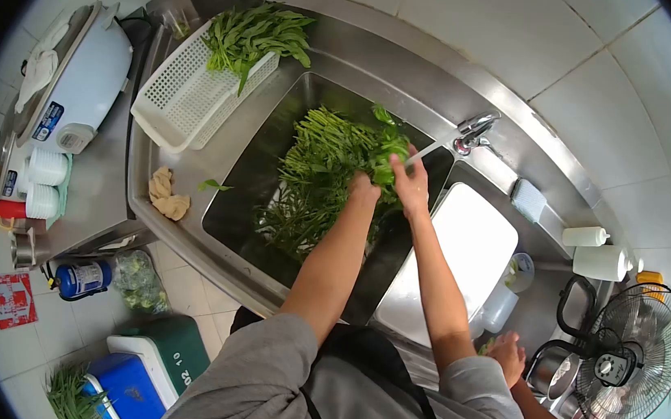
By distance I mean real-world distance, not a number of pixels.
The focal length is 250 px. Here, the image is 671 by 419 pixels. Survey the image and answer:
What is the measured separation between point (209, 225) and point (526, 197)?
1014 millimetres

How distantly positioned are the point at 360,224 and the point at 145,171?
531mm

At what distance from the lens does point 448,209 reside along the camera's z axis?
0.510m

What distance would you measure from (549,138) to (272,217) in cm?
83.4

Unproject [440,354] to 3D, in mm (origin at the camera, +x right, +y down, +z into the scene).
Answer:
(157, 216, 303)

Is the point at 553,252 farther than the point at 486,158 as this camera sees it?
Yes

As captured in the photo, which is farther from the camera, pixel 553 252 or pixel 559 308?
pixel 553 252

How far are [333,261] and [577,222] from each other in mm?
686

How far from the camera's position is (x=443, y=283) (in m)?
0.345

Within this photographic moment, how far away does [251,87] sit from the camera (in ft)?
1.617

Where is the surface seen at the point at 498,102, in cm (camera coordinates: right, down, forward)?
(31.4, -21.7, 37.9)

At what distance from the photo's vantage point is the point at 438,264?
1.173ft

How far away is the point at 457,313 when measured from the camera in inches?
12.69

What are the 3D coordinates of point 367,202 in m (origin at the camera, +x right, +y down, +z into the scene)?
(0.055, -0.013, 0.431)

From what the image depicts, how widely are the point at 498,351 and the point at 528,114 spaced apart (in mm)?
465

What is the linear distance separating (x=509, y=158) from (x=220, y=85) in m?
0.731

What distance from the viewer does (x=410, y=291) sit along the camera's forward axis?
19.87 inches

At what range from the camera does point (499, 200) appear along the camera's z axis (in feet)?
2.072

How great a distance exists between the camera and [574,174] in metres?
0.358

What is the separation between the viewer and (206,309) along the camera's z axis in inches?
49.03
